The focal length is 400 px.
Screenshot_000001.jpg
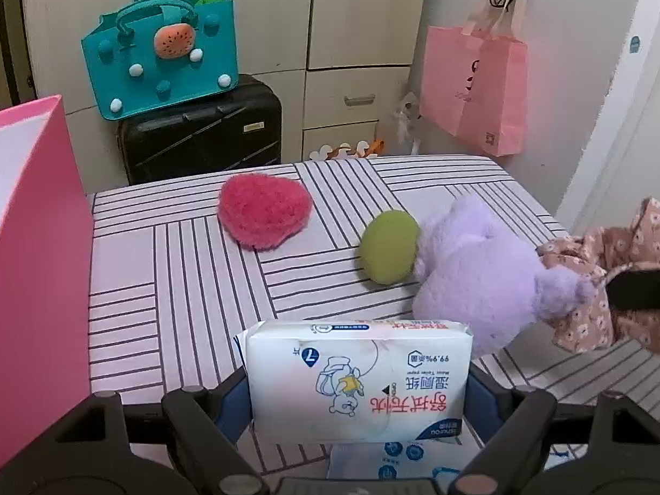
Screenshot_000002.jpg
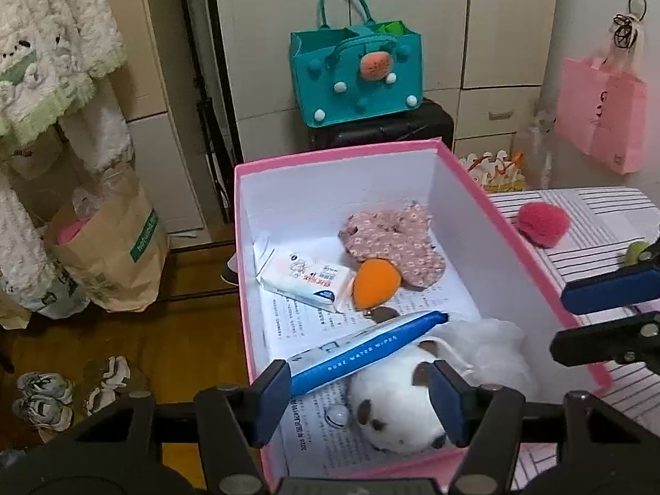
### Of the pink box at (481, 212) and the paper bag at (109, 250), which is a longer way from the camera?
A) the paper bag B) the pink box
A)

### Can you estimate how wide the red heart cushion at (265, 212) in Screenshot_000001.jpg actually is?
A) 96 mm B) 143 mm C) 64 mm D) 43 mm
C)

